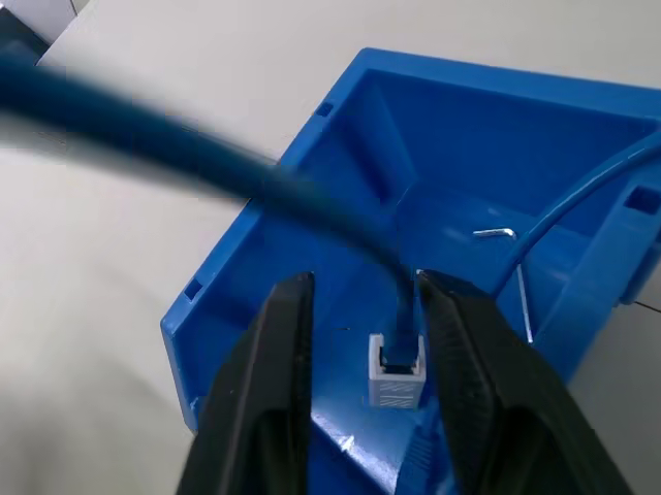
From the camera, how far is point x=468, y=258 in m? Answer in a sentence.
The camera's distance to point x=468, y=258 comes out to 0.199 m.

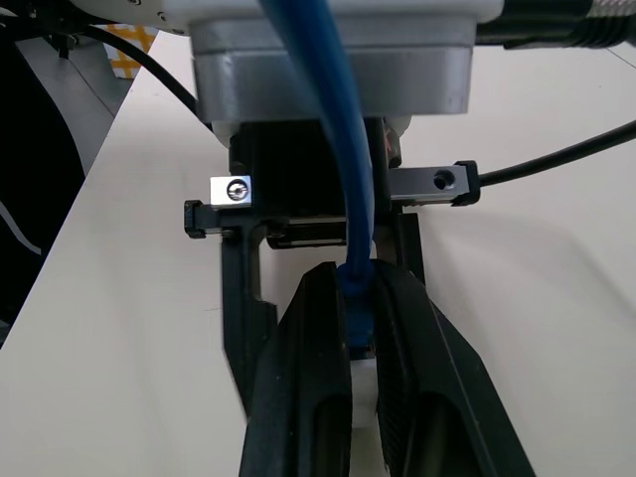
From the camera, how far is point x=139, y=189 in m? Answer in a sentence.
The camera's distance to point x=139, y=189 comes out to 0.232 m.

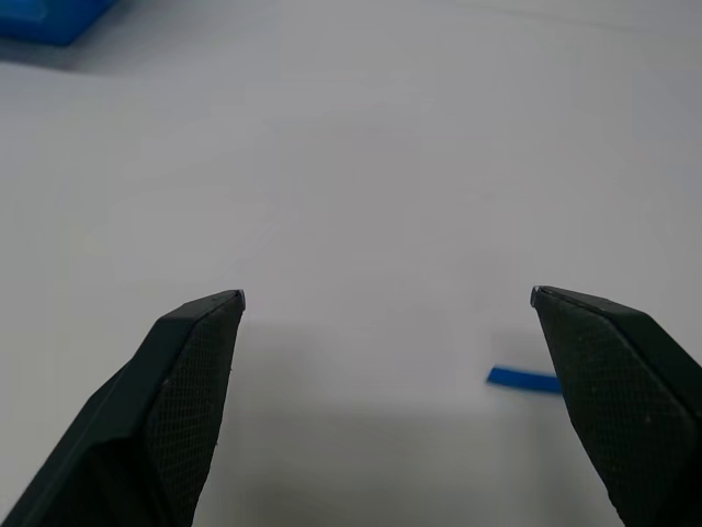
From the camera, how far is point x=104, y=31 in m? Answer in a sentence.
The camera's distance to point x=104, y=31 comes out to 0.210 m.

